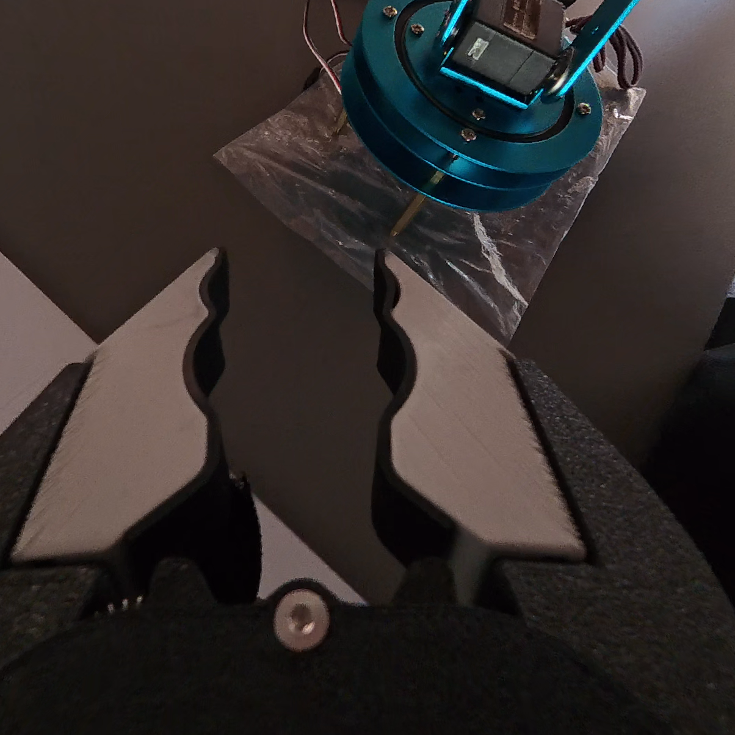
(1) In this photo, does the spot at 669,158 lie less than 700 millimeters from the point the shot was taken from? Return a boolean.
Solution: true
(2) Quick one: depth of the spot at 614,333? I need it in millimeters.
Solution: 295 millimeters or so.
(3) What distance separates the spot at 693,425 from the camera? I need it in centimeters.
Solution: Its depth is about 28.5 centimeters.
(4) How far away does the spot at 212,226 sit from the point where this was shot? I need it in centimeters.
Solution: I'd say 22.4 centimeters.
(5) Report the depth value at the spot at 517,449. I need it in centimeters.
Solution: 8.1 centimeters or so.
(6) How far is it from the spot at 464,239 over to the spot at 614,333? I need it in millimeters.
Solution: Straight line: 100 millimeters.
